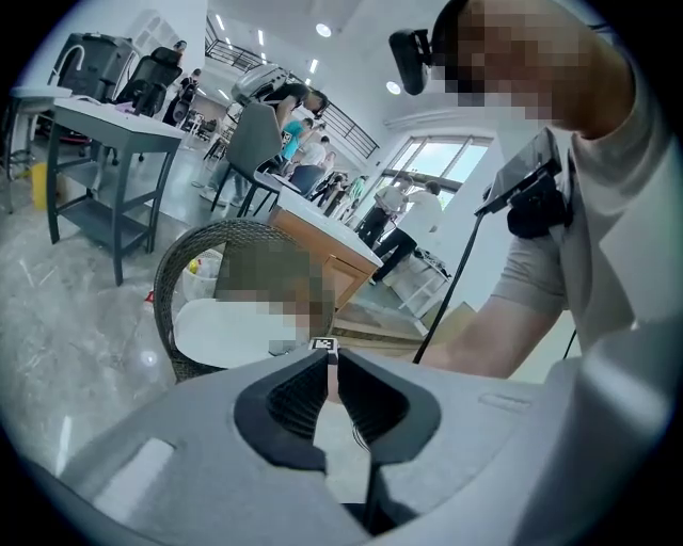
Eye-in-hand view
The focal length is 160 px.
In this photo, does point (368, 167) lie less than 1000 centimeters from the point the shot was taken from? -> yes
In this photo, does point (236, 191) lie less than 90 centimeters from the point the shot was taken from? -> no
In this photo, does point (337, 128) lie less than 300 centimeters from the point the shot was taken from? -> no
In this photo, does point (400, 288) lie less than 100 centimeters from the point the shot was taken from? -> no
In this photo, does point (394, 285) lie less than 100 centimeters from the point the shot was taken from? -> no
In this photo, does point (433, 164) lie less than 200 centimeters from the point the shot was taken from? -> no
